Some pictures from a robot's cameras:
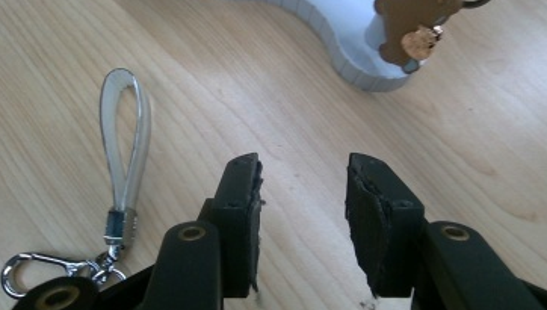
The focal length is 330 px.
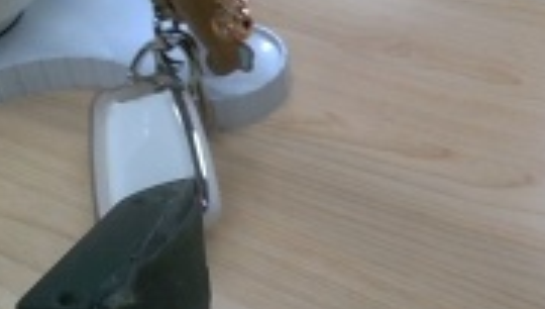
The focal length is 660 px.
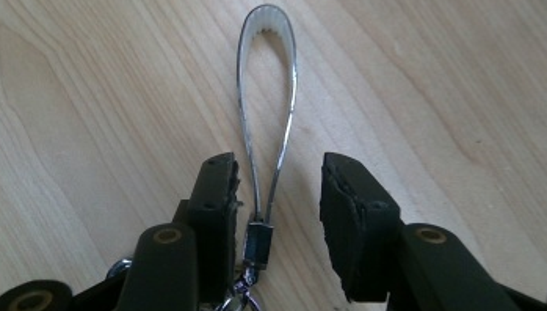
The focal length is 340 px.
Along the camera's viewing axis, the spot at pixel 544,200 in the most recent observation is 132 mm out.
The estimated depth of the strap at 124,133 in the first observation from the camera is 179 mm.
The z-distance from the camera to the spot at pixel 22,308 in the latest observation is 50 mm.
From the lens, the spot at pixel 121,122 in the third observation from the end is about 181 mm away.
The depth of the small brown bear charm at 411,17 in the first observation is 149 mm.
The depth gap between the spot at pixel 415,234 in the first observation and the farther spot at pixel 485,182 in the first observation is 119 mm.
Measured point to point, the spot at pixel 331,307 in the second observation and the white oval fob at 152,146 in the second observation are 81 mm apart.
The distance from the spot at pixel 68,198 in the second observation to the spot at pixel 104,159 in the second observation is 28 mm.
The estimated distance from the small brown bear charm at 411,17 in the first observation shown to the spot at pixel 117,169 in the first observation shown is 163 mm.
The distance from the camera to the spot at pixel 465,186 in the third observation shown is 131 mm.
